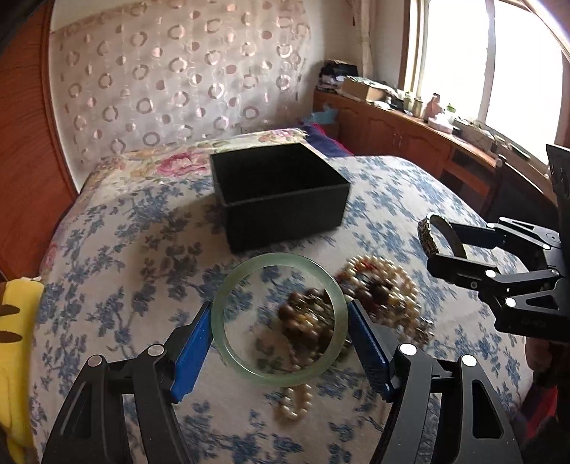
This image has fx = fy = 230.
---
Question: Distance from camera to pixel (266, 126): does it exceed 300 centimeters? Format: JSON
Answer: {"estimate": false}

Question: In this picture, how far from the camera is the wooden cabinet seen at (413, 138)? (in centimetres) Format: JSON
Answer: {"estimate_cm": 122.4}

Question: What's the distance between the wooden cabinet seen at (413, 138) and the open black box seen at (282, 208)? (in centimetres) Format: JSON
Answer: {"estimate_cm": 144.3}

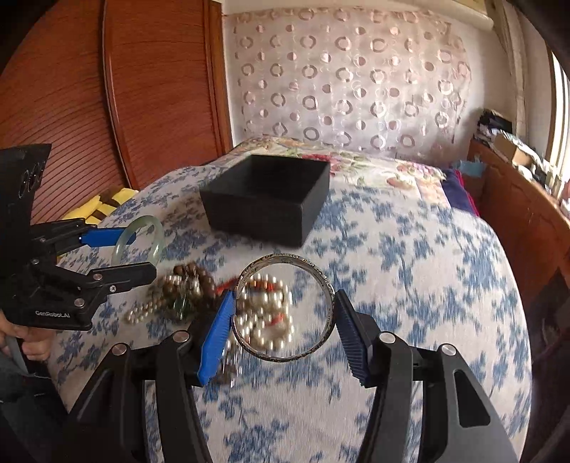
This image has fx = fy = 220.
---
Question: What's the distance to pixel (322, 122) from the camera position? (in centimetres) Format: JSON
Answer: {"estimate_cm": 187.4}

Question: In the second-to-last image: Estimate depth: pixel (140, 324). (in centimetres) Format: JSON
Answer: {"estimate_cm": 15.4}

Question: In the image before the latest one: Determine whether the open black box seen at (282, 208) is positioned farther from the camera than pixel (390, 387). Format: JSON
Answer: {"estimate": true}

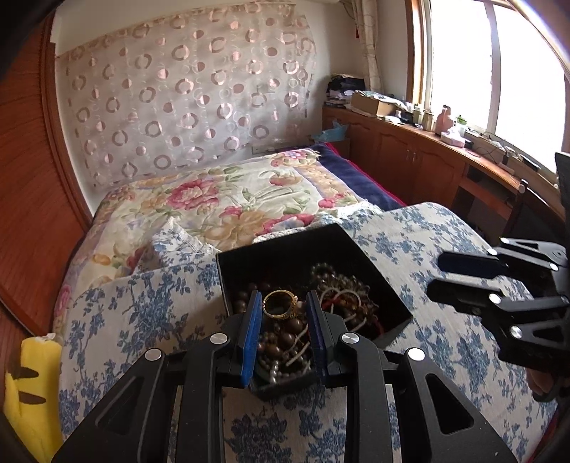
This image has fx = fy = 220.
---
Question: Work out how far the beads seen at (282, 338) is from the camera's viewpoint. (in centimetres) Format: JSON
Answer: {"estimate_cm": 16.3}

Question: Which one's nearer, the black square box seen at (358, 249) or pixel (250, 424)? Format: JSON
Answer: {"estimate": "pixel (250, 424)"}

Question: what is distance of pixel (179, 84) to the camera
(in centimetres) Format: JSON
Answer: {"estimate_cm": 129.4}

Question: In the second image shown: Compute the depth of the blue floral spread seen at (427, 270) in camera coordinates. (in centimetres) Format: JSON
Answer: {"estimate_cm": 20.2}

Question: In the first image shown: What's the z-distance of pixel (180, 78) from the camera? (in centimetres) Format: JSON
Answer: {"estimate_cm": 146.0}

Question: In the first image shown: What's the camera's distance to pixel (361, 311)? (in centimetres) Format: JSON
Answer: {"estimate_cm": 10.1}

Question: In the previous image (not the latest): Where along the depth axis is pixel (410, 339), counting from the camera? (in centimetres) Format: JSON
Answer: {"estimate_cm": 14.9}

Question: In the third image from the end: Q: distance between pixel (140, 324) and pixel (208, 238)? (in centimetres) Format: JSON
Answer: {"estimate_cm": 11.6}

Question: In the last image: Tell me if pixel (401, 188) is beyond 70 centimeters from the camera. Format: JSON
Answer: {"estimate": true}

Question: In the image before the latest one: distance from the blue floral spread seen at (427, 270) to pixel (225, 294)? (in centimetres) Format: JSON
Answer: {"estimate_cm": 20.9}

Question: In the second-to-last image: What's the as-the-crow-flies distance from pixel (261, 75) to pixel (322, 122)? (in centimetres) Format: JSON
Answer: {"estimate_cm": 79.5}

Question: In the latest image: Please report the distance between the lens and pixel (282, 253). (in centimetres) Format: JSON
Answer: {"estimate_cm": 21.7}

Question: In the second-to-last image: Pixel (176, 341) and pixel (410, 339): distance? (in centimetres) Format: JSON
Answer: {"estimate_cm": 17.2}

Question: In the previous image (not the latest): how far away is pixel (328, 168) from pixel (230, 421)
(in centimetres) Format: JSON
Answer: {"estimate_cm": 29.3}

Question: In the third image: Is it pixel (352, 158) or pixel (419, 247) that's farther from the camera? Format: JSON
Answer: {"estimate": "pixel (352, 158)"}

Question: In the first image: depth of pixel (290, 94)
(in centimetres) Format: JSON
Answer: {"estimate_cm": 192.6}

